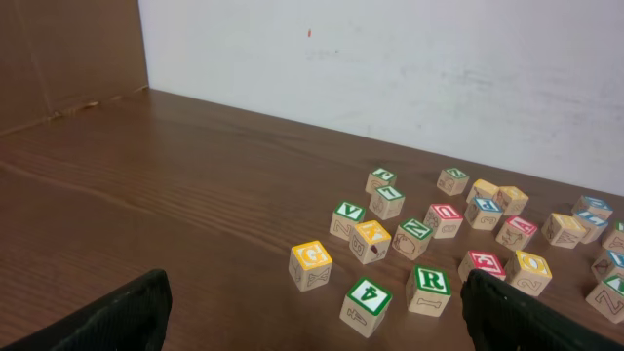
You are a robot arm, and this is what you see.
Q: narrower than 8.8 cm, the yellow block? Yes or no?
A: Yes.
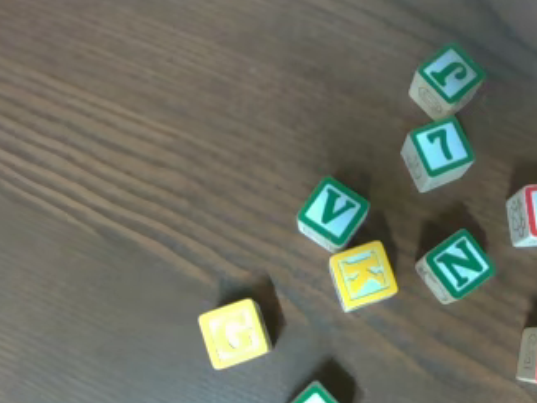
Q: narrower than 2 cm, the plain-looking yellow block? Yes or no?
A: No.
